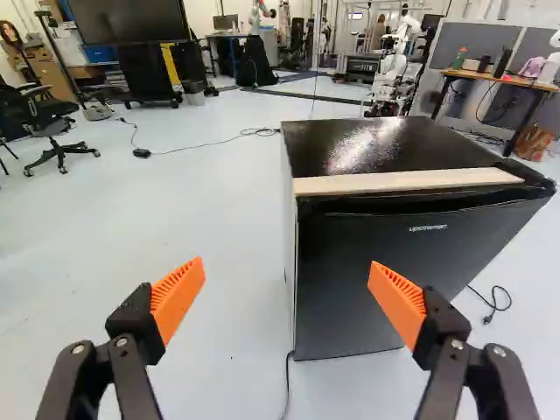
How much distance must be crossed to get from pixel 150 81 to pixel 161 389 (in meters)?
4.30

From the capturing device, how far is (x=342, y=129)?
0.57 metres

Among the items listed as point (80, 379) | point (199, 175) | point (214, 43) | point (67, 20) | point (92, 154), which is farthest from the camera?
point (214, 43)

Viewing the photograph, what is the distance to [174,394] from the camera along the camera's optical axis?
750mm

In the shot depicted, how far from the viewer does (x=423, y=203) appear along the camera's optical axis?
0.36 metres

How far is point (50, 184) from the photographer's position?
1.85 m

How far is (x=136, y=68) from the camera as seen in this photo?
3.21 meters

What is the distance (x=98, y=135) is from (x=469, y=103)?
16.090 ft

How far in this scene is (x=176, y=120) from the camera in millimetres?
3196

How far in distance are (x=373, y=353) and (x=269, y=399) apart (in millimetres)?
444

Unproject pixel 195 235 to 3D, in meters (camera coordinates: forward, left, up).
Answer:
(1.364, 0.609, -0.110)

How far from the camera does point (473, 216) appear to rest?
0.37 meters

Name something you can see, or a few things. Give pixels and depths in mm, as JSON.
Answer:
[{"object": "fridge", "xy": [359, 249], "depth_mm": 400}, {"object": "pale strip", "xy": [407, 181], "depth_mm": 370}]

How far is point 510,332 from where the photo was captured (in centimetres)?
92.5

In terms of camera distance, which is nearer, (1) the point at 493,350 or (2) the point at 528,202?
(1) the point at 493,350

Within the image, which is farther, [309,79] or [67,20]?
[309,79]

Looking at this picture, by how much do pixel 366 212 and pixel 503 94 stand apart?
341.3 cm

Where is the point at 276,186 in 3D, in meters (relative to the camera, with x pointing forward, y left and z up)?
(1.806, 0.110, 0.278)
